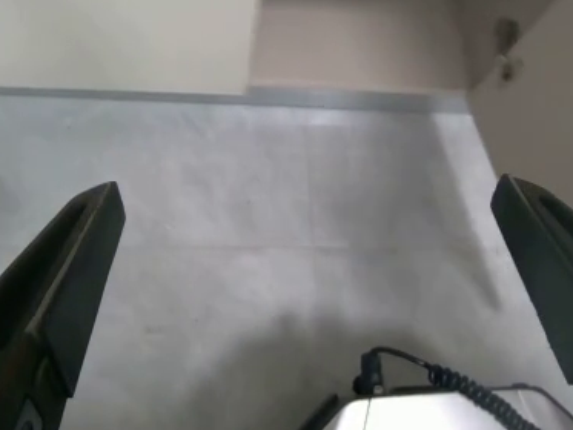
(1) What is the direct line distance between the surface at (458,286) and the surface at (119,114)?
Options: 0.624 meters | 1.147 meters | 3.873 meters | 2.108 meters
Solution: 0.624 meters
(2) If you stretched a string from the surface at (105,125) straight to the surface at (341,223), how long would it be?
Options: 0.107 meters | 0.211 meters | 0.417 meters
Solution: 0.417 meters
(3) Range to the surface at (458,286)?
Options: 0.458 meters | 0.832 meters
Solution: 0.832 meters
